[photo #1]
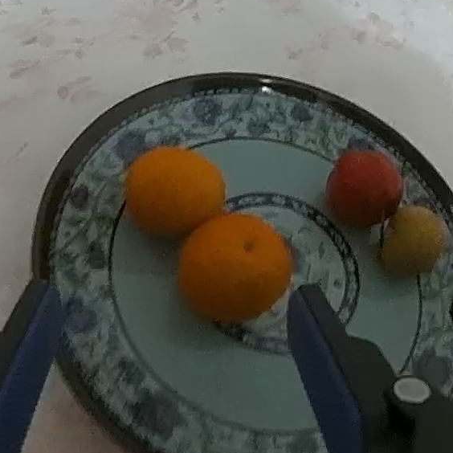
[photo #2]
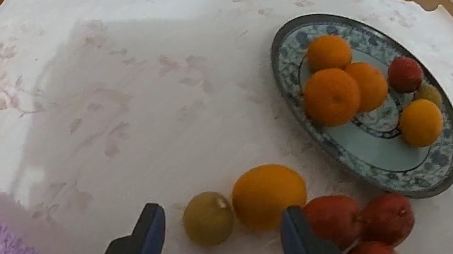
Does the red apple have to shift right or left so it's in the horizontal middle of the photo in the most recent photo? left
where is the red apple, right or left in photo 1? right
